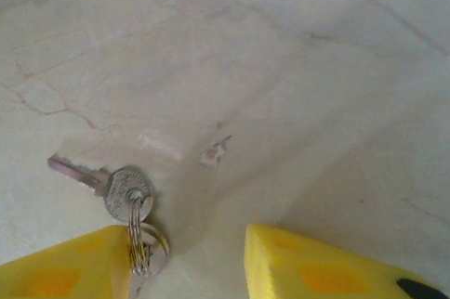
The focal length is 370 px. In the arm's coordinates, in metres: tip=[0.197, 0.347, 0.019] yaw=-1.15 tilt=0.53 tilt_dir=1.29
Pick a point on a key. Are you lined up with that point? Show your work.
Key: at (111, 185)
Where the gripper would land: (198, 230)
Offset right in the picture ≈ -0.028 m
Offset up in the picture ≈ 0.009 m
Picture right, in the arm's axes = (cos(yaw), sin(yaw)) = (cos(-1.15), sin(-1.15)) = (0.408, -0.913)
Picture up, in the arm's axes = (-sin(yaw), cos(yaw)) = (0.913, 0.408)
Move = offset right * picture right + offset up * picture up = -0.028 * (0.408, -0.913) + 0.009 * (0.913, 0.408) = (-0.003, 0.029) m
Target = tip + move = (0.197, 0.347) + (-0.003, 0.029) = (0.194, 0.376) m
Length of the move = sqrt((-0.003)^2 + 0.029^2) = 0.029 m
Lined up (within 0.02 m)? 0.029 >= 0.02, so no
